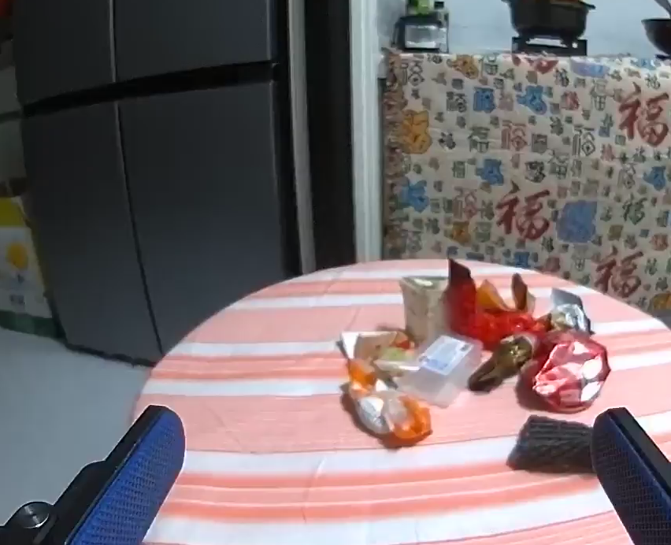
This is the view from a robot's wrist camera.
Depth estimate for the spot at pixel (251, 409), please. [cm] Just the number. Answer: 45.8
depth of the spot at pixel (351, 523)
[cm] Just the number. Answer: 33.3
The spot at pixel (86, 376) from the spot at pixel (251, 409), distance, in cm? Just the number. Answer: 106.2
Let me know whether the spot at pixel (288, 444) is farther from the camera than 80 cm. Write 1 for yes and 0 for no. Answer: 0
